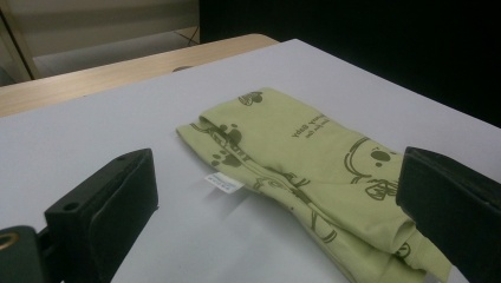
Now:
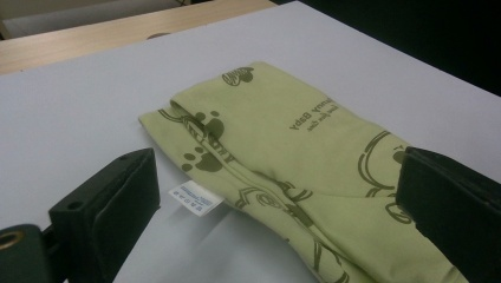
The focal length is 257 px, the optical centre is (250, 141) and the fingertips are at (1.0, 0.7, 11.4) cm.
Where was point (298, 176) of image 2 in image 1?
[299, 169]
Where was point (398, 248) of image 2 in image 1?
[373, 215]
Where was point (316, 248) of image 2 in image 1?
[312, 214]
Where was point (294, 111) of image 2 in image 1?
[295, 123]
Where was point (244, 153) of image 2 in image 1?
[257, 154]
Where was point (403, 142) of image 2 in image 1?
[379, 144]
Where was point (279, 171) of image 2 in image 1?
[284, 166]
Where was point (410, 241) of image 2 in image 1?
[381, 210]
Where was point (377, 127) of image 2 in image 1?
[359, 135]
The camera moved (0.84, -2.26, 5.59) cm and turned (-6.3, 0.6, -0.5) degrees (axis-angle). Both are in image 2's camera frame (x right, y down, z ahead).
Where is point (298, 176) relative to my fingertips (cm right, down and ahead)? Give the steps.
Match in image 1: (299, 169)
Lens distortion: small
Corrected for the turn = (299, 169) rotated by (6.3, -0.6, 0.5) degrees = (296, 141)
Shift in y = 141 - 176 = -35 px
Pixels from centre = 141 - 141 = 0 px
Depth = (focal length * move down - pixels from centre * move ahead) / shift = (257 * (-2.26) - 0 * 5.59) / (-35) = (-580.82 - 0) / (-35) = -580.82 / (-35) = 16.6 cm
Right of the camera = (x - centre x) * depth / focal length = (298 - 250) * 16.6 / 257 = 3.1 cm
Down from the camera = (y - centre y) * depth / focal length = (176 - 141) * 16.6 / 257 = 2.3 cm
From the fingertips = (right, down, depth) - fingertips = (3.1, 2.3, 16.6) - (1.0, 0.7, 11.4) = (2.1, 1.6, 5.2) cm
Between the fingers? no
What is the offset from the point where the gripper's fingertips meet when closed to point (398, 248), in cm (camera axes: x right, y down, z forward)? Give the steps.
Match in image 1: (373, 215)
Lens distortion: small
Corrected for the turn = (373, 215) rotated by (6.3, -0.6, 0.5) degrees = (366, 186)
Shift in y = 186 - 248 = -62 px
Pixels from centre = 186 - 141 = 45 px
Depth = (focal length * move down - pixels from centre * move ahead) / shift = (257 * (-2.26) - 45 * 5.59) / (-62) = (-580.82 - 251.55) / (-62) = -832.37 / (-62) = 13.4 cm
Right of the camera = (x - centre x) * depth / focal length = (398 - 250) * 13.4 / 257 = 7.7 cm
Down from the camera = (y - centre y) * depth / focal length = (248 - 141) * 13.4 / 257 = 5.6 cm
From the fingertips = (right, down, depth) - fingertips = (7.7, 5.6, 13.4) - (1.0, 0.7, 11.4) = (6.7, 4.9, 2.0) cm
Between the fingers? no
